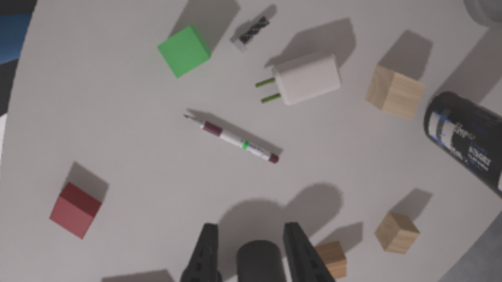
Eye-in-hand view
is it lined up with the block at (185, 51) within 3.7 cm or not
no
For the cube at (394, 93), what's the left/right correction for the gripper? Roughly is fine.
right: 11 cm
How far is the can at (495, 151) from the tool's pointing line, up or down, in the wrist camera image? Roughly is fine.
up: 2 cm
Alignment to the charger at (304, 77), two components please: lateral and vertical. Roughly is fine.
right: 4 cm and up: 5 cm
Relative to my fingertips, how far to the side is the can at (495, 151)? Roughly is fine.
right: 17 cm
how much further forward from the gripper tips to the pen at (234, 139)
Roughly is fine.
about 12 cm
